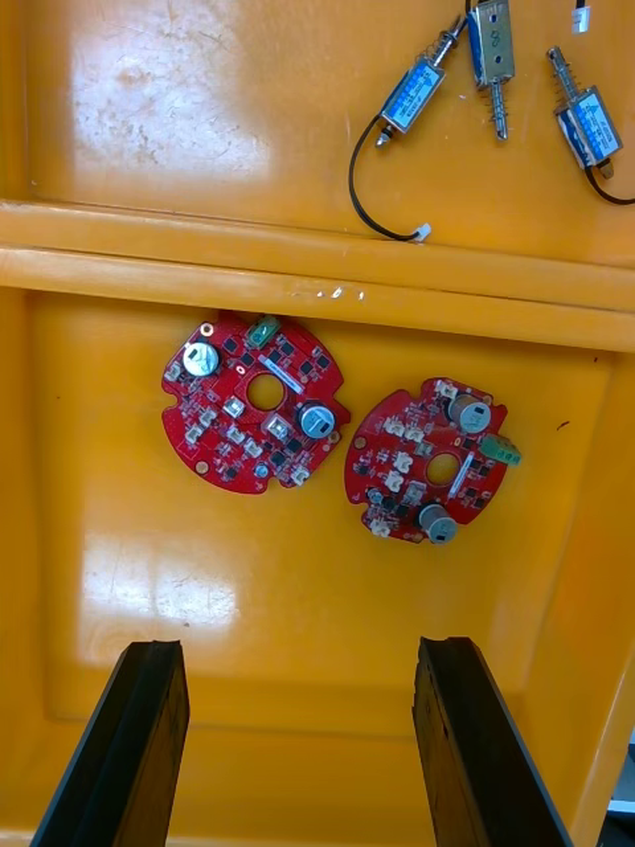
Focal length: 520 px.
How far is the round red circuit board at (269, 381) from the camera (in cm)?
26.3
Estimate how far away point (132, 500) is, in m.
0.285
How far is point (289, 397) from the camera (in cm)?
26.6
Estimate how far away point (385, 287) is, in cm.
19.4
